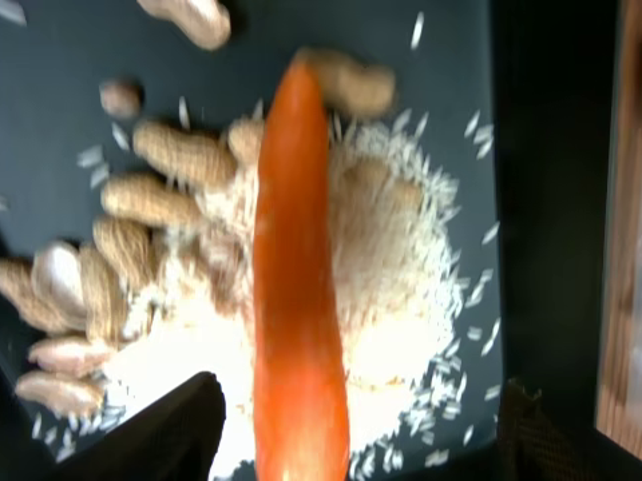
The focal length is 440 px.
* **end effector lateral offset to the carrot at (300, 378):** 0.6 inches to the left
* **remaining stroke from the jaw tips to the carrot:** 0.5 inches
